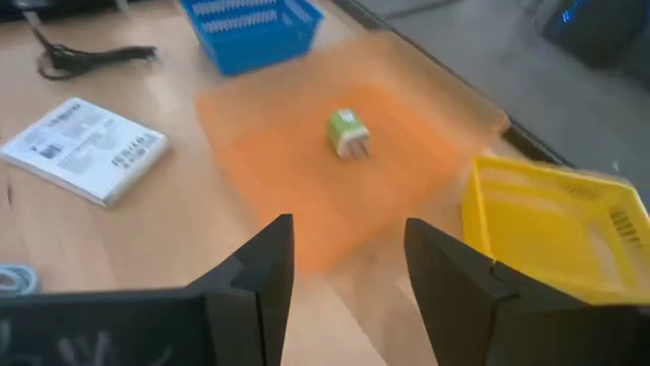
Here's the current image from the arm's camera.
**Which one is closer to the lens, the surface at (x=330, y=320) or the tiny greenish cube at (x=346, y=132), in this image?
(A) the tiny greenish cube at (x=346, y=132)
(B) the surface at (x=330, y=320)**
(B) the surface at (x=330, y=320)

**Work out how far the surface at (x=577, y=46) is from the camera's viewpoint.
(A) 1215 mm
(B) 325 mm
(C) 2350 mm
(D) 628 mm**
(C) 2350 mm

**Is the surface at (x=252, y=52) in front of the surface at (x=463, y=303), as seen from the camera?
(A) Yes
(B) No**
(B) No

